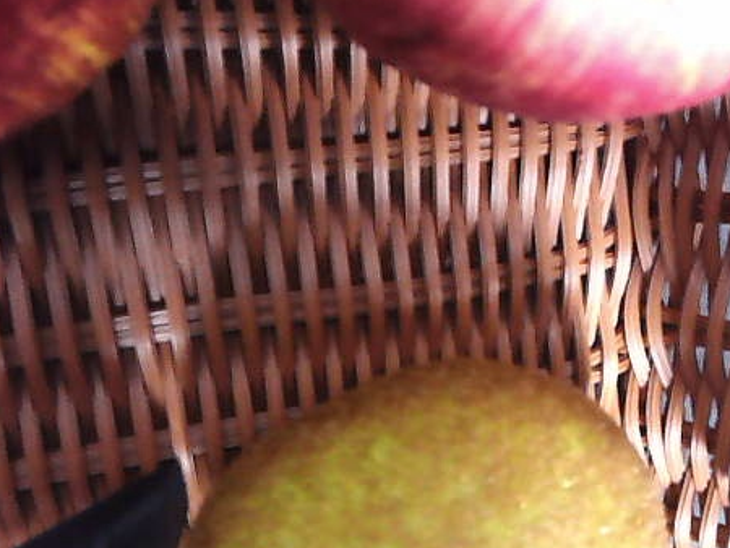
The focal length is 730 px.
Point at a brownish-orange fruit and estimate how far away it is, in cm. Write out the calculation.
Position in the image: (425, 537)
Edges: (192, 526), (665, 526)
Size in the image = 665 - 192 = 473 px
Real size: about 7.1 cm
Depth = focal length * real size / size in the image = 730 * 7.1 / 473 = 11.0 cm
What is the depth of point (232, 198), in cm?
11.9
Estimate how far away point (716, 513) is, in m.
0.142
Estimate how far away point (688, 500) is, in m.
0.145
